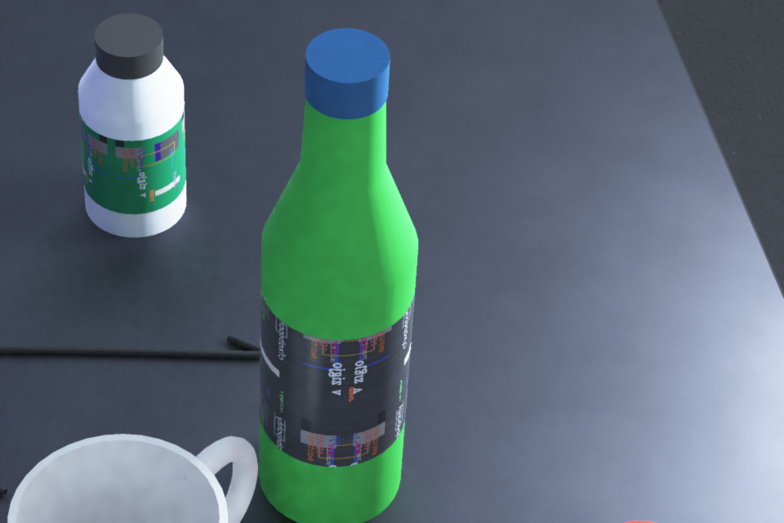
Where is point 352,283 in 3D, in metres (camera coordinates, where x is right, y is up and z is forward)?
(-0.015, -0.008, 0.882)

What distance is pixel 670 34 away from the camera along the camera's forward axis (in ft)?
4.000

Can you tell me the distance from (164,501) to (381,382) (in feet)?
0.316

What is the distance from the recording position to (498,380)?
1045 millimetres

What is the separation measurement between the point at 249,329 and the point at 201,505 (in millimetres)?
165

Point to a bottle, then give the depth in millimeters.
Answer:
[132, 130], 1050 millimeters

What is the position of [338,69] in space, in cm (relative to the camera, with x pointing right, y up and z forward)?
(-1.9, 6.8, 83.4)

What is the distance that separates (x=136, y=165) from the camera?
1065mm

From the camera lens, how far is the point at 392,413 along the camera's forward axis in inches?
37.33

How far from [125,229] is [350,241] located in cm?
24.4

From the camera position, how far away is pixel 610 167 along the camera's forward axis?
1.146 metres

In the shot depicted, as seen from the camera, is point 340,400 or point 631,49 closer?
point 340,400

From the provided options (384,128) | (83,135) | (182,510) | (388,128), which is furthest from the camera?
(388,128)

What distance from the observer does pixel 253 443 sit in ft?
3.324

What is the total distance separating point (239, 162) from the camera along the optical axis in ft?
3.728

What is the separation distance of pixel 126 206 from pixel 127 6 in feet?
0.555

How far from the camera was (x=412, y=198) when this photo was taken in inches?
44.25

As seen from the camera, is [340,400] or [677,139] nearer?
[340,400]
